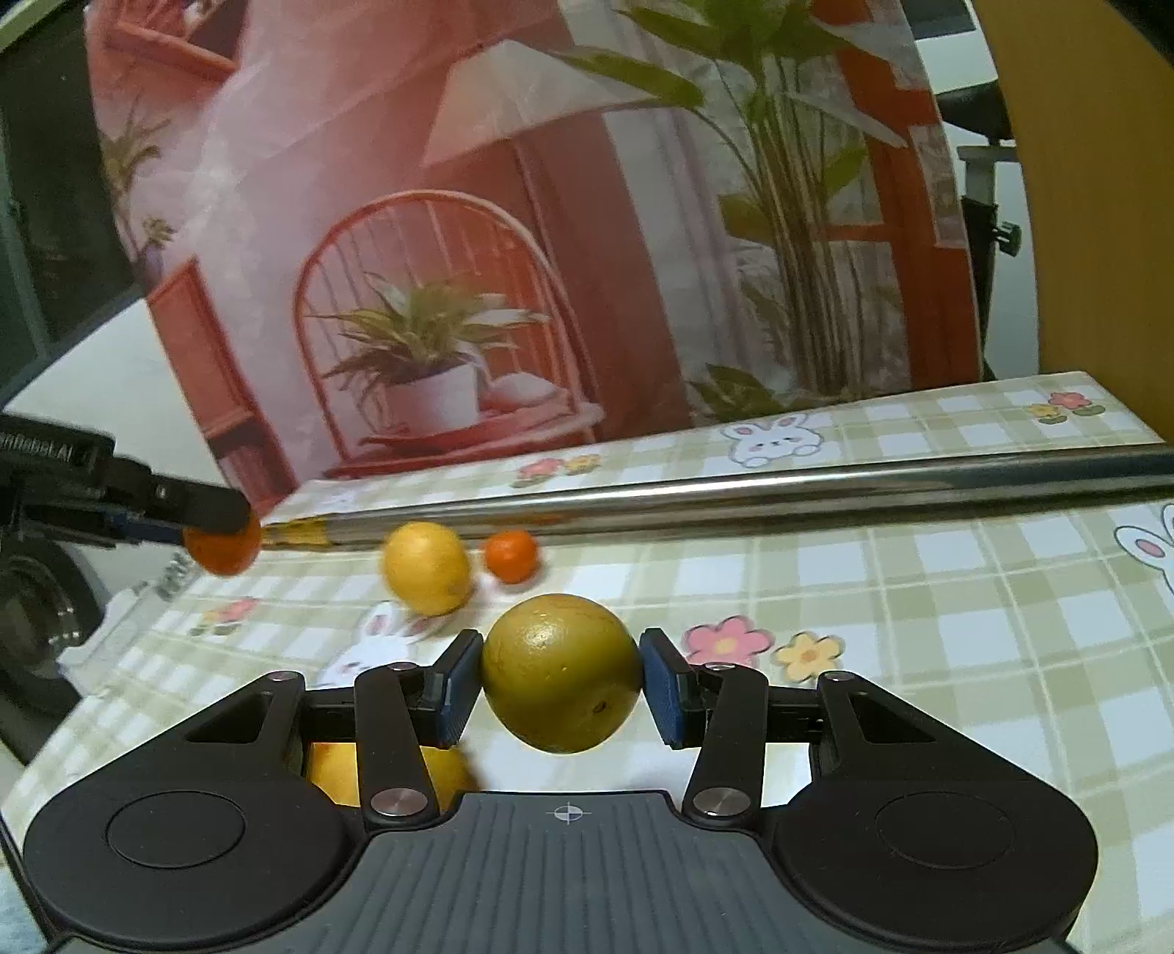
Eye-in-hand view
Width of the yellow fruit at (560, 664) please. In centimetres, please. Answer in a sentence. The physical width of the yellow fruit at (560, 664) comes out to 3.8 centimeters.
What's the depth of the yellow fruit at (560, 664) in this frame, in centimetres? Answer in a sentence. From the viewpoint of this photo, the yellow fruit at (560, 664) is 12.2 centimeters away.
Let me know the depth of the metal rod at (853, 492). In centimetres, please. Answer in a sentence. The picture puts the metal rod at (853, 492) at a depth of 26.9 centimeters.
